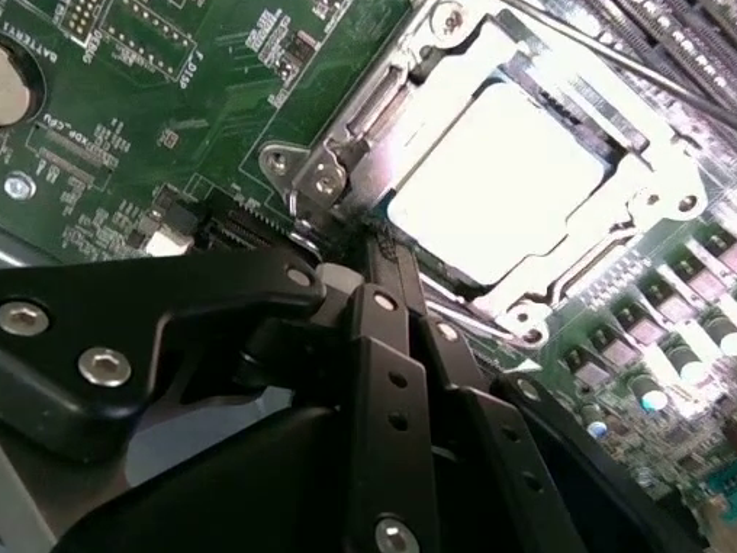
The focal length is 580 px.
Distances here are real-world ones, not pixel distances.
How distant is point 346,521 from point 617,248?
0.12 meters

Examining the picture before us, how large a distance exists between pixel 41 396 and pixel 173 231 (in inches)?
3.09

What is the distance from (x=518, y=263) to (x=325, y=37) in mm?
77

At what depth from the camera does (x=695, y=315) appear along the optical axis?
181 millimetres

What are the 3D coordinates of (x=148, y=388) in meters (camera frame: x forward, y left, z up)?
(0.073, 0.029, -0.015)

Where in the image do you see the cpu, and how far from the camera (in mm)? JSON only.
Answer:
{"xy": [498, 174], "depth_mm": 145}

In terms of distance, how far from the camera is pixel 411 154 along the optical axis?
0.14m

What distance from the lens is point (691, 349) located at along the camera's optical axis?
0.18 m

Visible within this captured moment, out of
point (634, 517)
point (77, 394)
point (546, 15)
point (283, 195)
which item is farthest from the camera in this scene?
point (283, 195)

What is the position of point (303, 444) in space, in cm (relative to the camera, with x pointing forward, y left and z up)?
(8.2, 0.9, -2.4)

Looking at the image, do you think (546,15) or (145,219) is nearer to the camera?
(546,15)

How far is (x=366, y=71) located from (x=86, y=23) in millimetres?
66

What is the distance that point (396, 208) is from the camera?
148 mm

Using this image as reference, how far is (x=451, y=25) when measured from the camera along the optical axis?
128 millimetres

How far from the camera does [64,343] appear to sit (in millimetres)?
72

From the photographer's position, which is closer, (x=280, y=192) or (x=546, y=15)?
(x=546, y=15)

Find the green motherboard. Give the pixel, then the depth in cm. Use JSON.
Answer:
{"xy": [166, 41], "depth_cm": 13.3}

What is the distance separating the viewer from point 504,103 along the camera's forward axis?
0.444 feet

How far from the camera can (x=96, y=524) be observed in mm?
59
